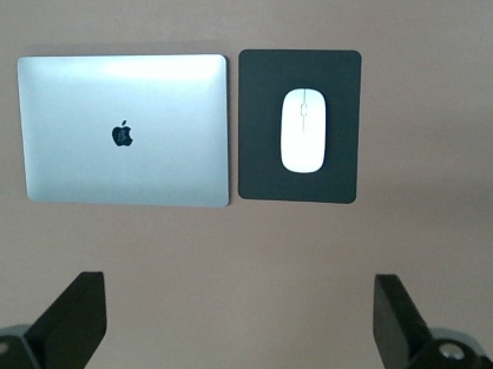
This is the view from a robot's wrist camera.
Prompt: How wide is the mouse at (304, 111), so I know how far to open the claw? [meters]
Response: 0.058 m or so.

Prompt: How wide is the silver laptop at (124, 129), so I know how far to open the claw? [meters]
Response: 0.209 m or so.

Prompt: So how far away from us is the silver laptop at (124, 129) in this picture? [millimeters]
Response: I'd say 642 mm.

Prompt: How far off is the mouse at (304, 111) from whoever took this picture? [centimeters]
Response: Roughly 60.6 cm from the viewpoint.

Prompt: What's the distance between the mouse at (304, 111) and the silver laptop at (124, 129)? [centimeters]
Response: Looks like 25.4 cm.

